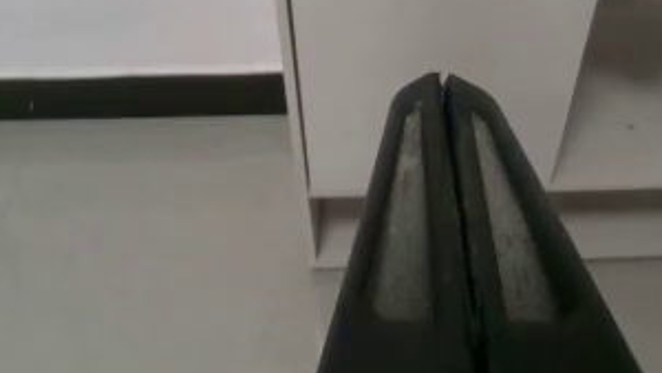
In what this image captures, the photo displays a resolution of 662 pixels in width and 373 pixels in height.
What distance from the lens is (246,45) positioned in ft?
3.443

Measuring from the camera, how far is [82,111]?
3.706ft

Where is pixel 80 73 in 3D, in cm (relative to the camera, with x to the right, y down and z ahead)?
(-37.0, -16.8, 108.6)

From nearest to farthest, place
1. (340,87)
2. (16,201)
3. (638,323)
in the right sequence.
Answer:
1. (340,87)
2. (638,323)
3. (16,201)

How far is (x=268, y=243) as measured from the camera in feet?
3.265

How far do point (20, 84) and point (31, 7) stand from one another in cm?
14.1

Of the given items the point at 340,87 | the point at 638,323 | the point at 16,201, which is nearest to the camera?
the point at 340,87

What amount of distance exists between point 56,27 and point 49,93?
120 mm

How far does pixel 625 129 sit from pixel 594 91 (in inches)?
2.75

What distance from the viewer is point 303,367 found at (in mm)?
885

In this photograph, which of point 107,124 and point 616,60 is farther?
point 107,124

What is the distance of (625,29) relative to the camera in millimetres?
998

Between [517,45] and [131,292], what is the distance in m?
0.586

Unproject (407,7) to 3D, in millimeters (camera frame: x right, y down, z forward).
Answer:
(66, -158, 627)

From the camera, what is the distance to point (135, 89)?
1.101m

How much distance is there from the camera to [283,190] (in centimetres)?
104.8

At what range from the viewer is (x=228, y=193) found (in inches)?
41.36

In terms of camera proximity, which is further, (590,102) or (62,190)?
(62,190)

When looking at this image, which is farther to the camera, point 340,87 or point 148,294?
point 148,294

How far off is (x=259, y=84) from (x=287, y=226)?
0.751 feet

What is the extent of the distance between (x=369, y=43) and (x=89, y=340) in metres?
0.527

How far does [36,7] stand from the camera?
3.282 feet

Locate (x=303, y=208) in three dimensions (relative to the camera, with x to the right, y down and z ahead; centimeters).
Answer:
(-3.2, 2.4, 84.4)
